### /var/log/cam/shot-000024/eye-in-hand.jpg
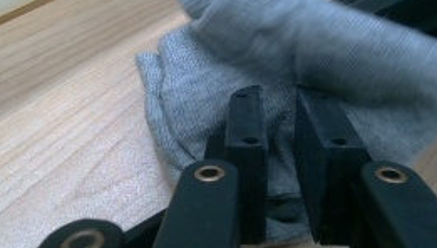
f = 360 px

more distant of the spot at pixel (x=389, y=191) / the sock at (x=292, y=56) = the sock at (x=292, y=56)
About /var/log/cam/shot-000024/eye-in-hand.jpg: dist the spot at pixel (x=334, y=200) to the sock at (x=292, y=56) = 1.4 inches
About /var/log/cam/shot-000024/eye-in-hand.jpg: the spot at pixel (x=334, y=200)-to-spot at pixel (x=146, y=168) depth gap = 1.7 inches
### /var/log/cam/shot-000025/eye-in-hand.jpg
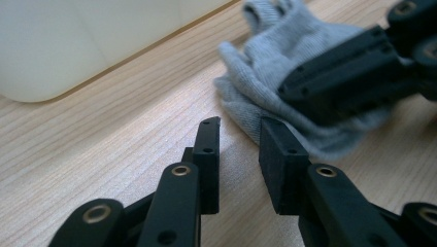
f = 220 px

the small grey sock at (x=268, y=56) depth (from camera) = 3.7 inches
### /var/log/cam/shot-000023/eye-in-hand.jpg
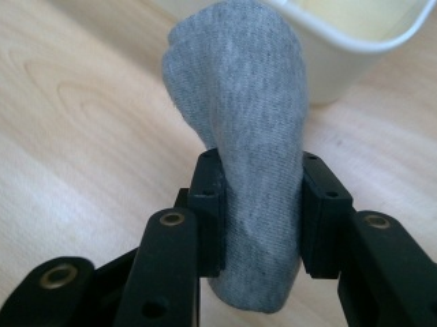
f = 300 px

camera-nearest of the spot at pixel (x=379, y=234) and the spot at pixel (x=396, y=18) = the spot at pixel (x=379, y=234)
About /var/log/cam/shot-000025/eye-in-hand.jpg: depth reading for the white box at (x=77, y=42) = 4.6 inches
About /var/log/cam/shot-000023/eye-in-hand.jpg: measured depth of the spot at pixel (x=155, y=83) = 7.9 inches
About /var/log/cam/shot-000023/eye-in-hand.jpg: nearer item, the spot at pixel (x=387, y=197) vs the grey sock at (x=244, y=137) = the grey sock at (x=244, y=137)
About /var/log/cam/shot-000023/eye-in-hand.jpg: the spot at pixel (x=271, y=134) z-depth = 3.0 inches
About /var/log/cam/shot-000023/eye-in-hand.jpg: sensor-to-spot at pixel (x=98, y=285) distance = 2.4 inches
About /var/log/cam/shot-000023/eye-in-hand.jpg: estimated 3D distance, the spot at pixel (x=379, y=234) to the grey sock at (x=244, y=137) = 1.5 inches
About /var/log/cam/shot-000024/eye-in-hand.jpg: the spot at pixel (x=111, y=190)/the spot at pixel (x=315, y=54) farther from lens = the spot at pixel (x=111, y=190)
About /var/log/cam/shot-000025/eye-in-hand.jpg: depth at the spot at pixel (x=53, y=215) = 3.9 inches
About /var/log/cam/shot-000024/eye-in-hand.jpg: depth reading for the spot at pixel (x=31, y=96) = 5.2 inches
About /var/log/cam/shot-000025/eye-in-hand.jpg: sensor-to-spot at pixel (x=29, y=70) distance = 4.3 inches
